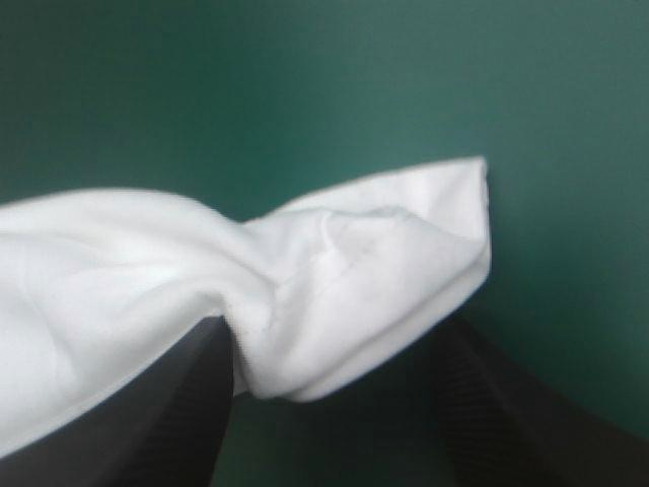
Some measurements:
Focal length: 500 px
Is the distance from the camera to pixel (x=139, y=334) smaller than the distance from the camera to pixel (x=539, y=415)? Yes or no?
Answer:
No.
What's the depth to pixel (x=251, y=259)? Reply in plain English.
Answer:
Pixel (x=251, y=259) is at a depth of 5.0 inches.
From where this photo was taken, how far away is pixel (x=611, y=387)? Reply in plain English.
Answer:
The distance from the camera to pixel (x=611, y=387) comes out to 4.3 inches.
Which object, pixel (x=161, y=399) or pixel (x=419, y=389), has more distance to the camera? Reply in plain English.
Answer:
Of pixel (x=161, y=399) and pixel (x=419, y=389), the more distant from the viewpoint is pixel (x=419, y=389).
